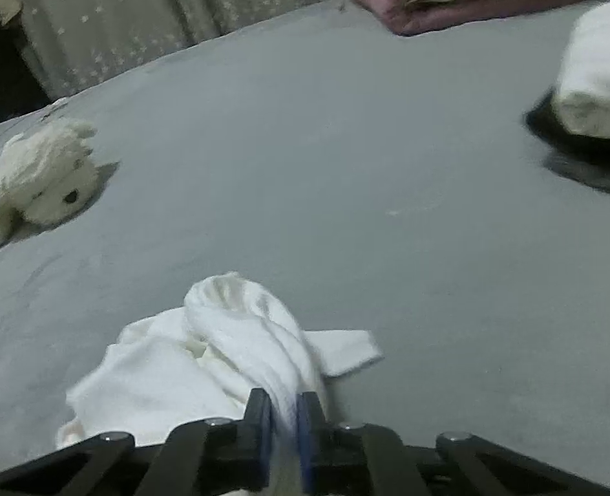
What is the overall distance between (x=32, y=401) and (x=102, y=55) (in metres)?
2.277

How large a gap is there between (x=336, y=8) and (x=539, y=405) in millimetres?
1170

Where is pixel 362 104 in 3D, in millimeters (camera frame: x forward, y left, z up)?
(541, -68, 167)

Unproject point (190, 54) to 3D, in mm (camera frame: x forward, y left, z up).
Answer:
(1229, 309, 538)

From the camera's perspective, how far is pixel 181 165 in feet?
1.833

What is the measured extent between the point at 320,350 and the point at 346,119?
324 mm

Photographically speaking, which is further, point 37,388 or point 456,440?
point 37,388

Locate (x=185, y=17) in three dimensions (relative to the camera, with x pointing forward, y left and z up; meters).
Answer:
(2.068, 0.553, 1.111)

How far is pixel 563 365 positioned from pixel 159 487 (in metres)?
0.208

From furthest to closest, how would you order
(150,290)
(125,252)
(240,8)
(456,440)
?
1. (240,8)
2. (125,252)
3. (150,290)
4. (456,440)

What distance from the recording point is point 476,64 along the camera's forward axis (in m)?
0.555

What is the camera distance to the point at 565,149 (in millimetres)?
309

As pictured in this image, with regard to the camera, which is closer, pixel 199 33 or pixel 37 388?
pixel 37 388

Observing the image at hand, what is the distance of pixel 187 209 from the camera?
0.458 meters

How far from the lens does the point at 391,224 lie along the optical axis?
13.46 inches

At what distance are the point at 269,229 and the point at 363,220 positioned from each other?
0.077 meters

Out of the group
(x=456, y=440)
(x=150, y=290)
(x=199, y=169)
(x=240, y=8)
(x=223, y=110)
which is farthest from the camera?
(x=240, y=8)

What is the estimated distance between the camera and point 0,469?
0.252m

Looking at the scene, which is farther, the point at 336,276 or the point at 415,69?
the point at 415,69

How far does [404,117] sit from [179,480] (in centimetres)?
46.3

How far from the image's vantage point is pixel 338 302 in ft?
0.964

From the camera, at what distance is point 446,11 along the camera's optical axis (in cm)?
72.0

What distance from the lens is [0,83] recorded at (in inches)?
79.99
